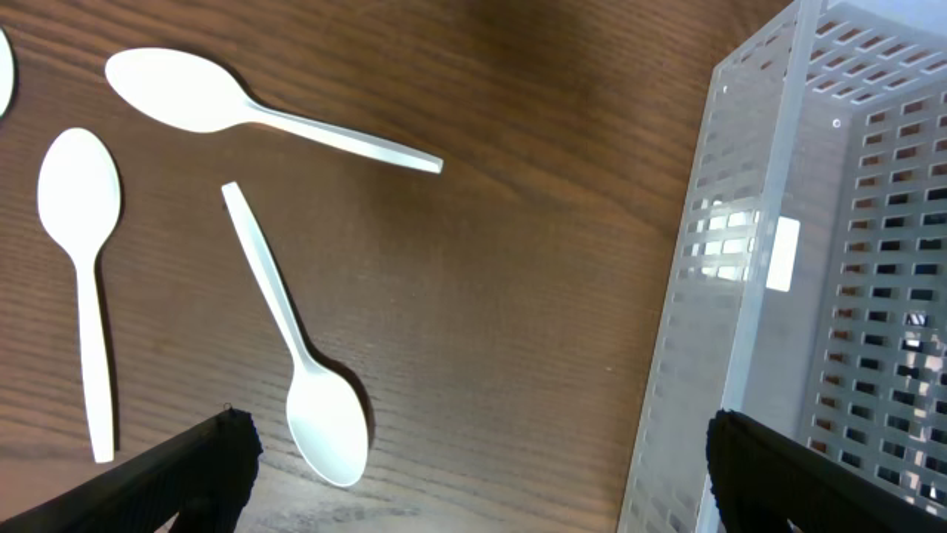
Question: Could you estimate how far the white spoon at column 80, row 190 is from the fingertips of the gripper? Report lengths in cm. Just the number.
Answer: 26.2

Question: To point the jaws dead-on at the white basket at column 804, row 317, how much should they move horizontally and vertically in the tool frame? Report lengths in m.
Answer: 0.207 right and 0.088 down

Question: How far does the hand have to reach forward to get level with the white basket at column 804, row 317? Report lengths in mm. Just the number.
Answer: 185

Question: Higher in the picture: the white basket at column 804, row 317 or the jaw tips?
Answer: the white basket at column 804, row 317

